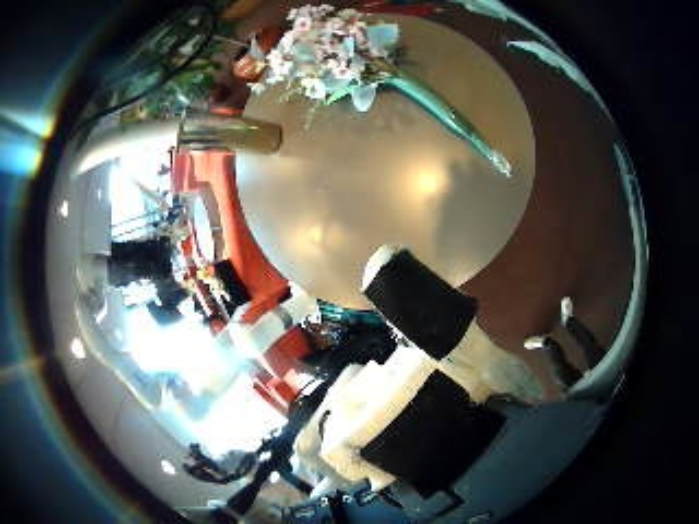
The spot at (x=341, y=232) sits 398 mm from the camera.
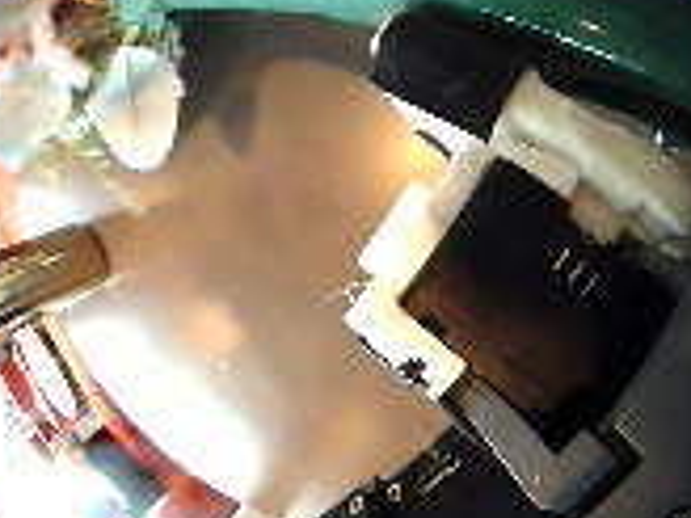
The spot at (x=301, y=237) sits 244 mm from the camera.
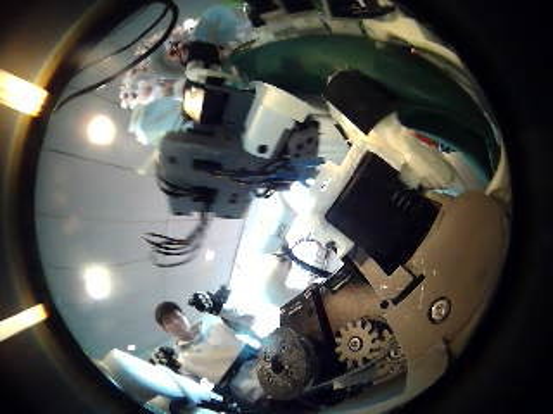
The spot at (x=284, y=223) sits 357 mm from the camera.
